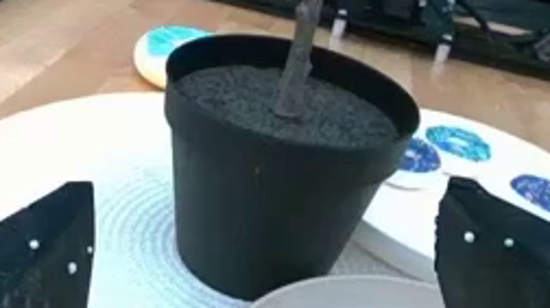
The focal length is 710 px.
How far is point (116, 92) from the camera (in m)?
0.530
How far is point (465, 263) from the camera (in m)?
0.097
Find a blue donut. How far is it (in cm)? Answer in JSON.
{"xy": [535, 186], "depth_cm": 45.4}
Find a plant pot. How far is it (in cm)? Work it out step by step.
Position in the image: (273, 193)
Edge pixels: (173, 167), (396, 167)
Size in the image = 396 - 173 = 223 px
Real size ≈ 10.0 cm
Depth = focal length * real size / size in the image = 710 * 10.0 / 223 = 31.8 cm
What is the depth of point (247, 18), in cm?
73.7
